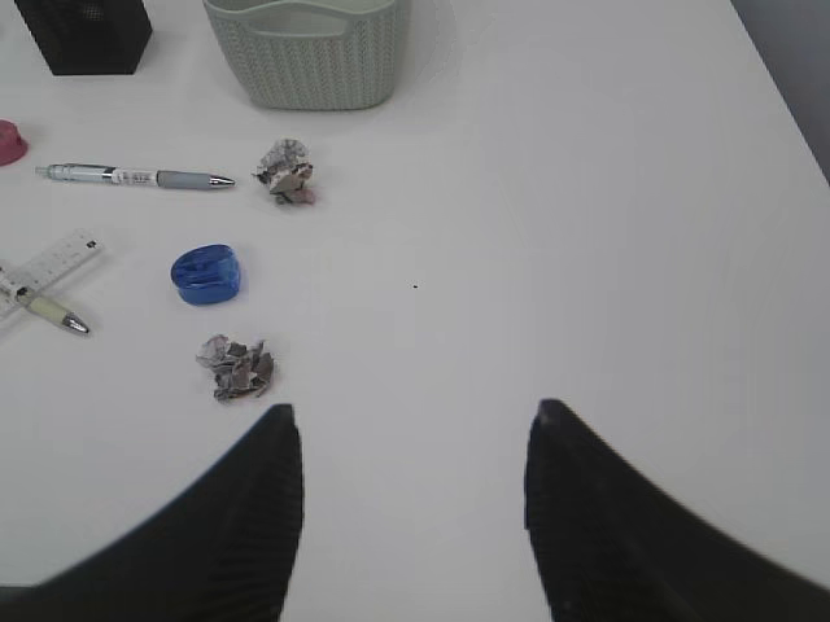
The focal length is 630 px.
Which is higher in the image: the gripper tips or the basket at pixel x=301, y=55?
the basket at pixel x=301, y=55
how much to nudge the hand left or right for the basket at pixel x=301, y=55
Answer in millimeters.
left by 74 millimeters
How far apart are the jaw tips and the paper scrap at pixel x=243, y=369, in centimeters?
26.0 centimeters
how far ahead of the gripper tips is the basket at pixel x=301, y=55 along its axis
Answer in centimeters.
40.1 centimeters
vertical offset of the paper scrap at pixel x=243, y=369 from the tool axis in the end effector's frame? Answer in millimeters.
down by 119 millimeters
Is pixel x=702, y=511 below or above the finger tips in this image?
below
